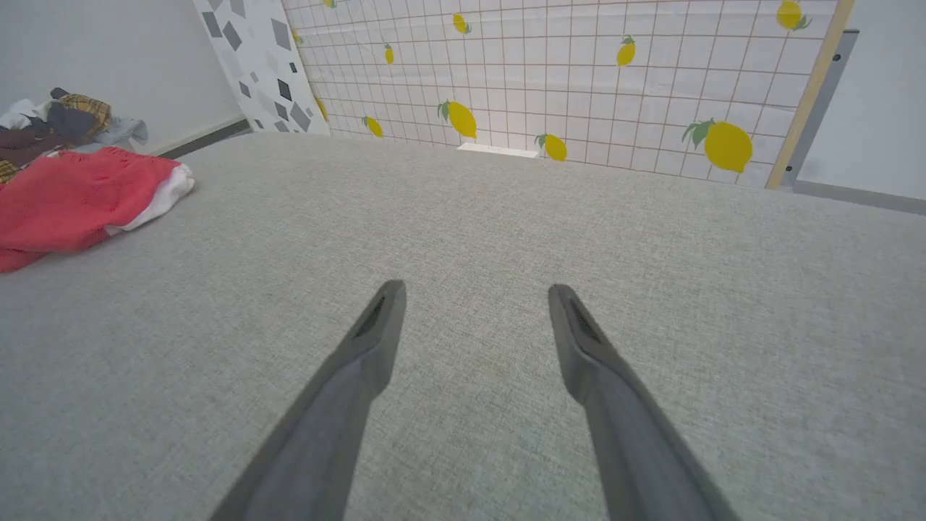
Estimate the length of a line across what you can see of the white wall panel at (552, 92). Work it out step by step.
Real size ~ 113.5 cm
Edges: (312, 92), (804, 92)
Size in pixels = 804 - 312 = 492 px
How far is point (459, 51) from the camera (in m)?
0.752
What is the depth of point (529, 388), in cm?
14.5
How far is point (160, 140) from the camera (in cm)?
145.6
